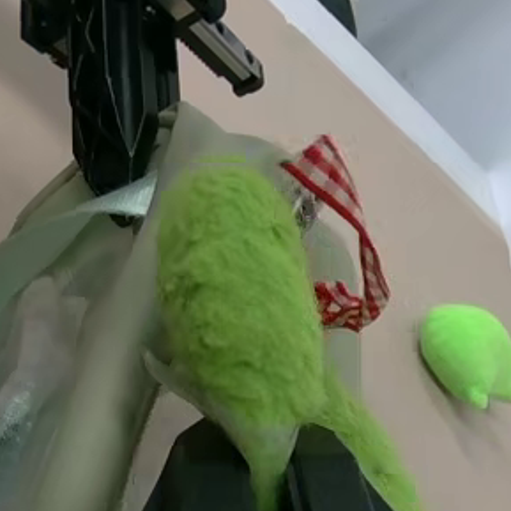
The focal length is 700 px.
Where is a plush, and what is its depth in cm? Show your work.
Location: (225, 310)
Edge pixels: (195, 402), (324, 346)
Size in the image = √((324 − 195)² + (402 − 346)²) = 141 px
Physical size ≈ 1.8 cm
Distance from the camera = focal length × physical size ÷ size in the image = 700 × 1.8 ÷ 141 = 8.9 cm
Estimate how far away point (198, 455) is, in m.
0.079
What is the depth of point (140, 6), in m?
0.199
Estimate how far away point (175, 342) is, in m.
0.089
